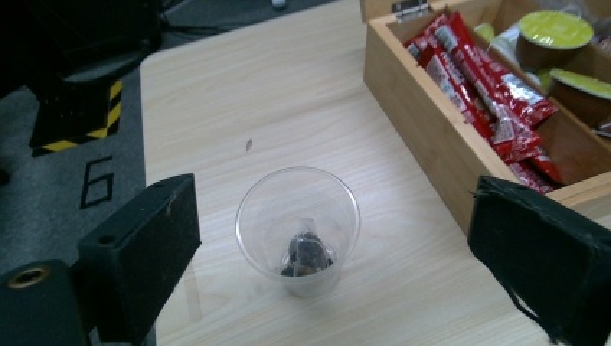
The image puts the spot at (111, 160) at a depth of one hundred nineteen centimetres.
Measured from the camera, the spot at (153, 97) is thirty-nine centimetres away.
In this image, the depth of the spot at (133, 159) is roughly one hundred eighteen centimetres.
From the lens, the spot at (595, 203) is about twenty centimetres away.
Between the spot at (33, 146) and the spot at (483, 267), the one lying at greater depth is the spot at (33, 146).
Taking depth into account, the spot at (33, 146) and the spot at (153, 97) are one hundred twenty-four centimetres apart.
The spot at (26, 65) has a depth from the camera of one hundred thirteen centimetres.
